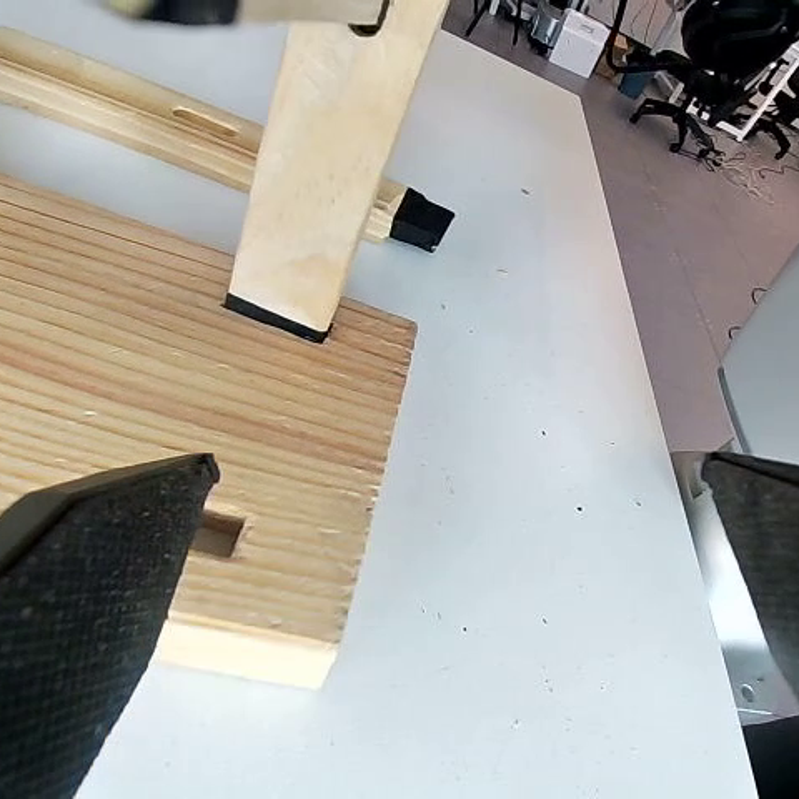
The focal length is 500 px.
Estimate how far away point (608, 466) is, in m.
0.238
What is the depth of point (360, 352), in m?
0.187
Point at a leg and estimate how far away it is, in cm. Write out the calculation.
Location: (345, 84)
Edge pixels: (258, 318), (360, 37)
Size in pixels = sqrt((360 - 258)^2 + (318 - 37)^2) = 299 px
True size: about 8.9 cm
Depth = focal length * true size / size in pixels = 500 * 8.9 / 299 = 14.9 cm
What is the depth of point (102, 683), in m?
0.065
